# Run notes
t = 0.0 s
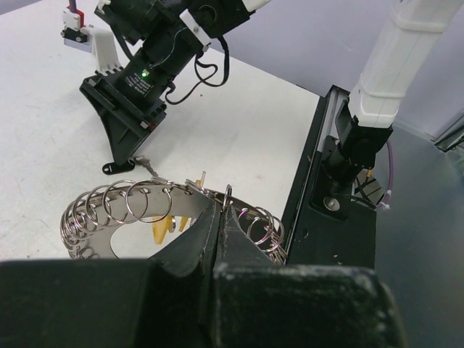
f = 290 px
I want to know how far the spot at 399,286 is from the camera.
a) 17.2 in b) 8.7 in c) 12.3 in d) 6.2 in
a
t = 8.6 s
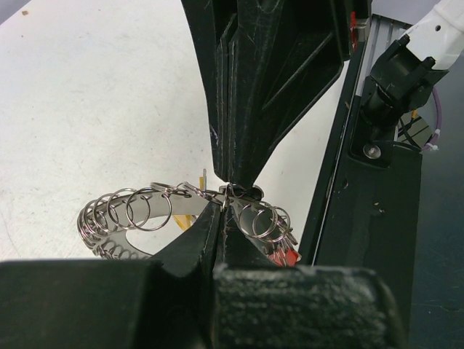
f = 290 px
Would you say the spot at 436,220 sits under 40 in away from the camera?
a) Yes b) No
a
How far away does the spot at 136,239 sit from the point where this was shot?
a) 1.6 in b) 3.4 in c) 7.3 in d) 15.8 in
d
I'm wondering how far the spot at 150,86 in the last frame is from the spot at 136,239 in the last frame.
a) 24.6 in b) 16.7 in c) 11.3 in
c
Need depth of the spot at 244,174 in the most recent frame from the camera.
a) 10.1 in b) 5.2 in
b
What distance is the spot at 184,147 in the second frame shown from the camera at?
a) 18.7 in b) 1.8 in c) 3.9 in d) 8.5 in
a
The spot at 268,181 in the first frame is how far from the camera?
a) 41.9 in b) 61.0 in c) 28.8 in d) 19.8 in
d
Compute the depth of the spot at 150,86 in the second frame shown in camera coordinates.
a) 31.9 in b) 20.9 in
b
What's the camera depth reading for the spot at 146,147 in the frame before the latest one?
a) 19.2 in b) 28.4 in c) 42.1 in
a
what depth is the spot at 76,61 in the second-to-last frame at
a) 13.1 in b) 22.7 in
b
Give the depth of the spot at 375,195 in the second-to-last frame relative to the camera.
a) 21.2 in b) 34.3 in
a
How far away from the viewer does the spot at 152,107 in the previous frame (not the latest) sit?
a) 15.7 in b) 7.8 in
a
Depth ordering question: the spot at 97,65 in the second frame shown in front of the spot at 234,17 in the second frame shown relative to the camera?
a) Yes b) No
b
